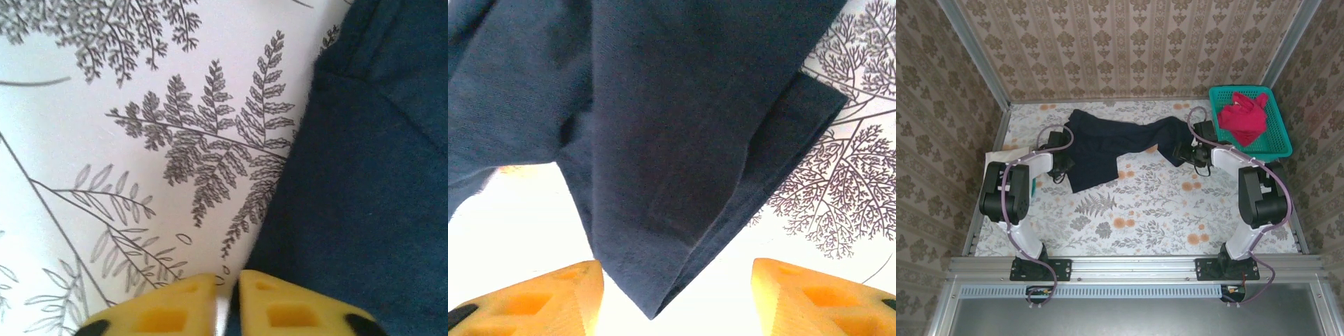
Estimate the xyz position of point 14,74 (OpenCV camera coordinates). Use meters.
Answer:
(-0.054, -0.024, 0.077)

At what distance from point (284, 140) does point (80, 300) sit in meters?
0.08

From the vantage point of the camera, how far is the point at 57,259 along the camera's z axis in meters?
0.08

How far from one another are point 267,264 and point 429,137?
0.07 meters

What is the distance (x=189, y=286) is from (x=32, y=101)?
0.06 metres

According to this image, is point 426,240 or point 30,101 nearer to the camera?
point 30,101

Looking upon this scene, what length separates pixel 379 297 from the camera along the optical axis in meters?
0.10

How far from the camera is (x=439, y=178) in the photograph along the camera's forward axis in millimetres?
99

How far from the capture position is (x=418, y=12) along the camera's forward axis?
0.09 metres

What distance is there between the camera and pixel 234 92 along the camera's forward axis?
0.289 ft

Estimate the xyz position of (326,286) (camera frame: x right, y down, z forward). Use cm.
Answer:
(3.3, 3.8, 9.7)

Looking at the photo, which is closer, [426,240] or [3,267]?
[3,267]

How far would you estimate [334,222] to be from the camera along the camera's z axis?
95 mm

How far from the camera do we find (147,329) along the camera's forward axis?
7.0cm

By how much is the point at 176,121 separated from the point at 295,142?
36mm

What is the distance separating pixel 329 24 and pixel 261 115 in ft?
0.11

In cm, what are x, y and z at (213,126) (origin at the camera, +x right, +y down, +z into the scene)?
(-0.3, -1.2, 8.8)

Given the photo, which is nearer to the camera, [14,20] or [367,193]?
[14,20]

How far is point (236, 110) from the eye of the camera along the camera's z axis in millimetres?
89

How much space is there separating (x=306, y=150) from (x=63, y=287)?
8.1cm

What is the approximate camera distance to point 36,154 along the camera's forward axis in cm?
7.9
